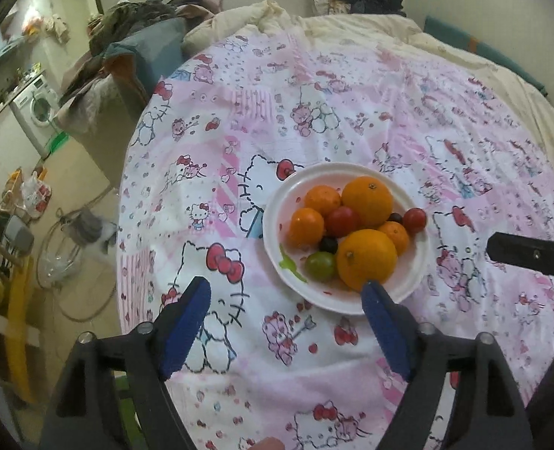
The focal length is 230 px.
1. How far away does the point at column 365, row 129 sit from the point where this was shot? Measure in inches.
14.4 inches
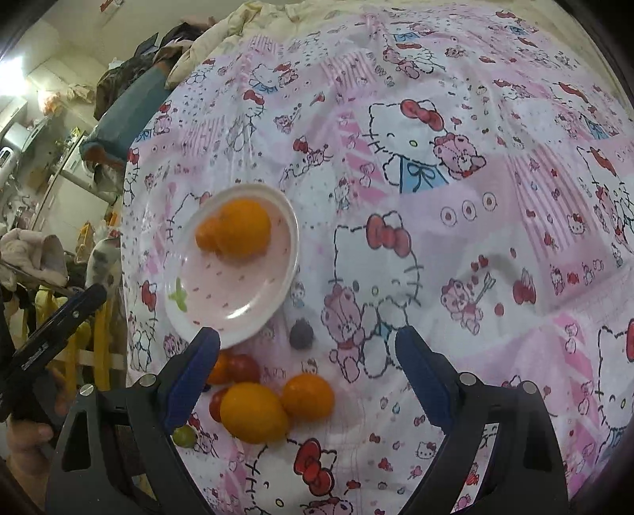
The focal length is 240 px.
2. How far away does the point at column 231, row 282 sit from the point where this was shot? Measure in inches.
10.8 inches
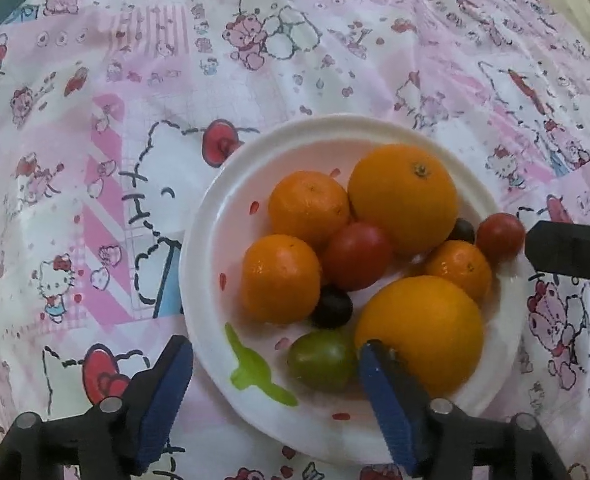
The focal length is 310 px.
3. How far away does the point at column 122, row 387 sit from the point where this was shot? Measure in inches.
4.7 inches
